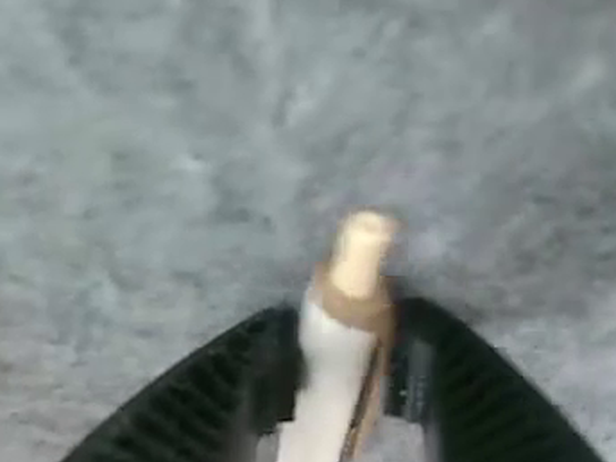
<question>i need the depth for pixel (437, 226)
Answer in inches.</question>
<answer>approx. 4.2 inches</answer>
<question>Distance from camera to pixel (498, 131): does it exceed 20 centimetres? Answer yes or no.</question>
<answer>no</answer>
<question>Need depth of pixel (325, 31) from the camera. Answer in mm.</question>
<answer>approx. 85 millimetres</answer>
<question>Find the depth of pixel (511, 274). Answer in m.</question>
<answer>approx. 0.112 metres</answer>
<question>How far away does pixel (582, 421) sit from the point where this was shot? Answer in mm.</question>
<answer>approx. 140 millimetres</answer>
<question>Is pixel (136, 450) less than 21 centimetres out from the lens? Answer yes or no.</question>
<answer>yes</answer>
